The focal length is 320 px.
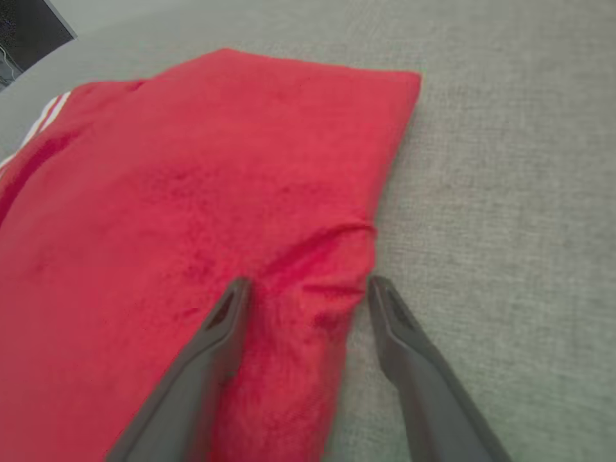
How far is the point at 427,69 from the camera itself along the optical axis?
16.9 cm

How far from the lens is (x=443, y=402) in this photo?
6.4 cm

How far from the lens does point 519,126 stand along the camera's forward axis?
129 mm

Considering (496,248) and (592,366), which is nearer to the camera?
(592,366)

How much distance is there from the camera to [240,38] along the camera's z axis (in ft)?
0.89

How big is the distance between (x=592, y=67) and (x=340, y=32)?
0.15 m

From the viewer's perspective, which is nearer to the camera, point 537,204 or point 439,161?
point 537,204

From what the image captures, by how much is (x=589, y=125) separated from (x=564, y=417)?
0.11 meters

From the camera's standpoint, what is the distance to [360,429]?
88mm

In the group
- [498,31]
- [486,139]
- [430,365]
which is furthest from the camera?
[498,31]

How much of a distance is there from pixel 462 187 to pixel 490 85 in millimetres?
63

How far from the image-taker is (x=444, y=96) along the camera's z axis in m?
0.15

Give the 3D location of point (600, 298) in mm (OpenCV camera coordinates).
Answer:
(83, 19, 87)

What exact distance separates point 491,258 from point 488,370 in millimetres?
35

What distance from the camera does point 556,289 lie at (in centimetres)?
9.2

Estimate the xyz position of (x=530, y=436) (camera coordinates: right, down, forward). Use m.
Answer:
(0.057, 0.053, 0.076)

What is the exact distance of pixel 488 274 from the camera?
10.0cm
